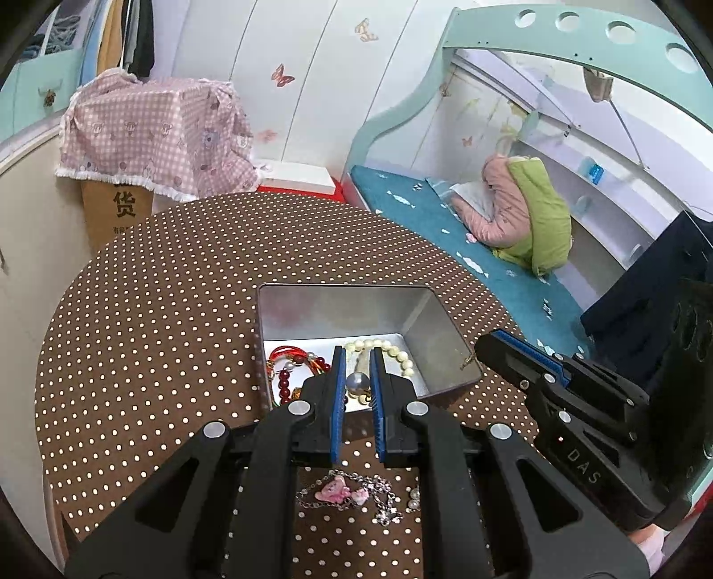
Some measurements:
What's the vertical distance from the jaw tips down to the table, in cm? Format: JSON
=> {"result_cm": 8.6}
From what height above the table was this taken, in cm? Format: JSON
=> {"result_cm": 19.3}
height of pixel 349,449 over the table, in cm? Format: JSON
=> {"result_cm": 0.0}
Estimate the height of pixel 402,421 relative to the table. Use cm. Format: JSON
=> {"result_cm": 12.0}
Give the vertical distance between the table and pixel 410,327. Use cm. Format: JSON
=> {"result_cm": 2.3}
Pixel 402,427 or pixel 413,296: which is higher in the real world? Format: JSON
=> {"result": "pixel 402,427"}
